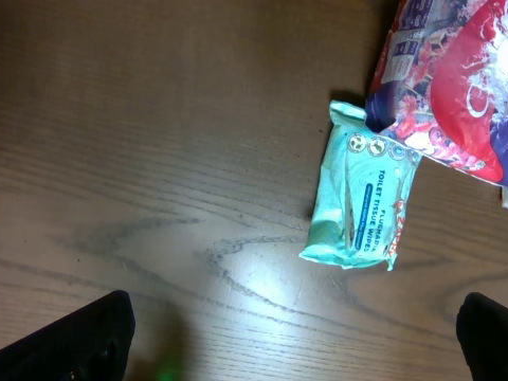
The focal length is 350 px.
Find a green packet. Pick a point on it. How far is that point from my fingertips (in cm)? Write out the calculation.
Where the fingertips would meet: at (290, 312), depth ≈ 9.5 cm
Green packet: at (369, 165), depth ≈ 24.7 cm
Ahead = object depth - fingertip depth = 24.7 - 9.5 = 15.2 cm
Right of the fingertips ≈ 5.5 cm
Down from the fingertips ≈ -5.2 cm
Total distance = √(ahead² + right² + down²) = √(15.2² + 5.5² + (-5.2)²) = 17.0 cm
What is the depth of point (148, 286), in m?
0.296
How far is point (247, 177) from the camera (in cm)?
27.6
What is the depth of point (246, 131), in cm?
26.7
